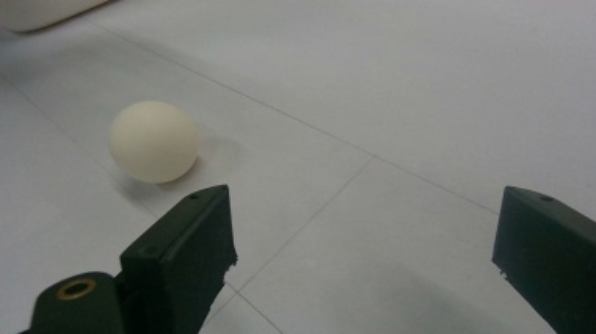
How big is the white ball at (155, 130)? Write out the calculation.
Real size ≈ 3.7 cm
Opposite edges: (148, 180), (159, 103)
Apparent size = sqrt((159 - 148)^2 + (180 - 103)^2) = 78 px
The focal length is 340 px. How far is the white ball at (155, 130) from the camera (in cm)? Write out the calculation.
Distance from the camera = focal length * real size / apparent size = 340 * 3.7 / 78 = 16.1 cm
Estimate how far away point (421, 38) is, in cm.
25.1
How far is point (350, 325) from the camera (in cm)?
12.1
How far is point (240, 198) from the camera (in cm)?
16.6
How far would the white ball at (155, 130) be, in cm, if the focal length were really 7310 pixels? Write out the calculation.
Distance from the camera = focal length * real size / apparent size = 7310 * 3.7 / 78 = 346.8 cm
